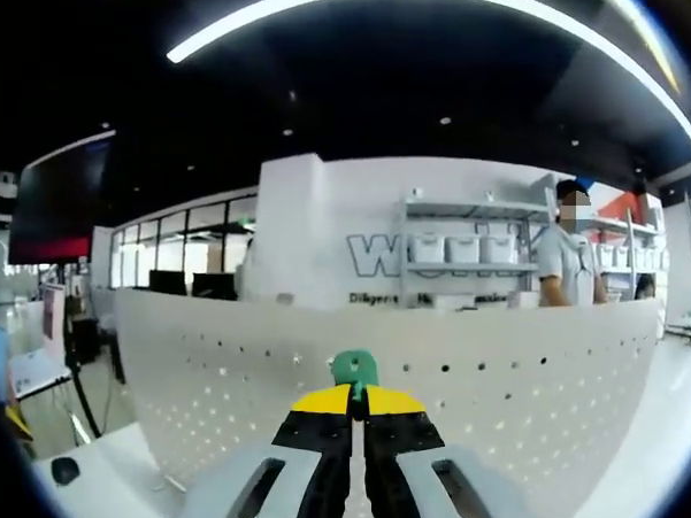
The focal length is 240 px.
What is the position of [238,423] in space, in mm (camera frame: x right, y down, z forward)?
(-103, 152, 174)

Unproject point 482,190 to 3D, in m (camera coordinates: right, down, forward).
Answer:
(1.556, -0.818, 2.413)

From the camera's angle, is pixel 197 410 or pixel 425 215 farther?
pixel 425 215

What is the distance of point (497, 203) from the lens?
1.90m

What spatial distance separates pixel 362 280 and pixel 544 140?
2701 millimetres

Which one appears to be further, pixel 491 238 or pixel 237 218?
pixel 237 218

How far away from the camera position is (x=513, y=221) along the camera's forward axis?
7.586 ft

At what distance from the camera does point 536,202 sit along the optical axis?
6.846 feet

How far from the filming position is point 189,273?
3.85 meters

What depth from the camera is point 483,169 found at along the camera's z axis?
7.924 ft

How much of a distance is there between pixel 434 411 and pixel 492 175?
9.874 feet

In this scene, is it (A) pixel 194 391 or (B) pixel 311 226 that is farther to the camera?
(B) pixel 311 226

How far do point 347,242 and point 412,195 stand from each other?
0.99 meters

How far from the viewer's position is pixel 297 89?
5.668 ft

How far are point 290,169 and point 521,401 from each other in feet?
9.86

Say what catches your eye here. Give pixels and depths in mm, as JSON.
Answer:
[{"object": "green hook", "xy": [355, 369], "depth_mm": 125}]

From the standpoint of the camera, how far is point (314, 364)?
6.30 inches

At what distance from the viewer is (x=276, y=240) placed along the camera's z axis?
106.33 inches
